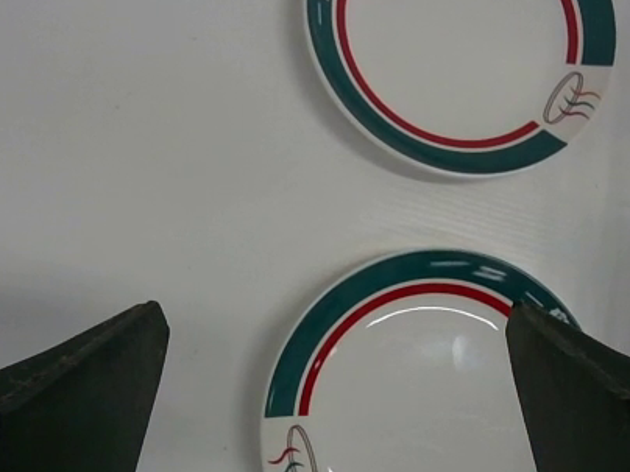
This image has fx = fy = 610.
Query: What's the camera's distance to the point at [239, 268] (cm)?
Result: Roughly 35 cm.
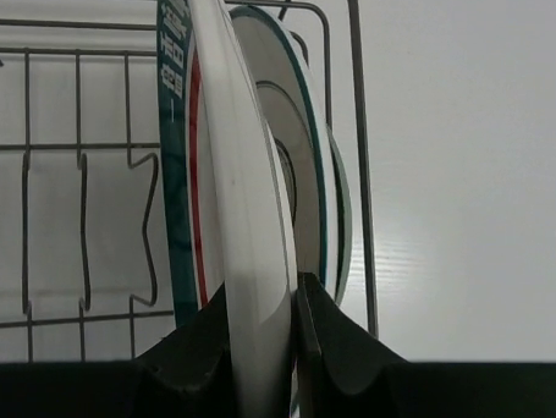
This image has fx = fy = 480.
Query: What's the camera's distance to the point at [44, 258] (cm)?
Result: Roughly 31 cm.
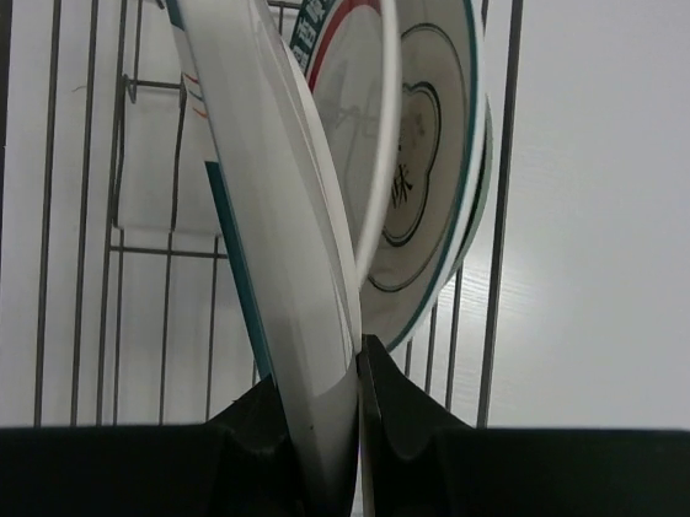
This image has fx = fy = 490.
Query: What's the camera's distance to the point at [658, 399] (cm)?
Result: Roughly 38 cm.
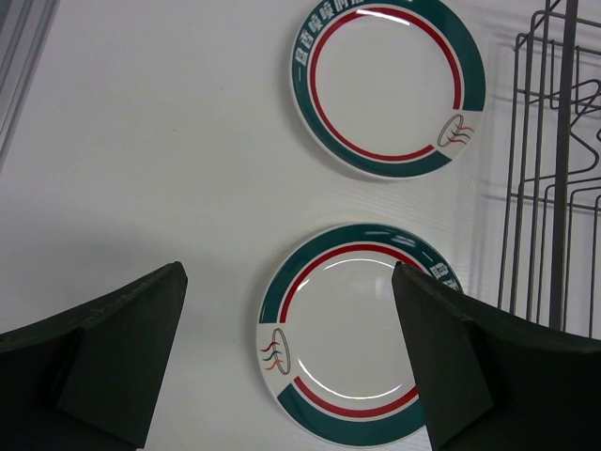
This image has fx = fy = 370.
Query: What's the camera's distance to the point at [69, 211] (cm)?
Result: Roughly 32 cm.
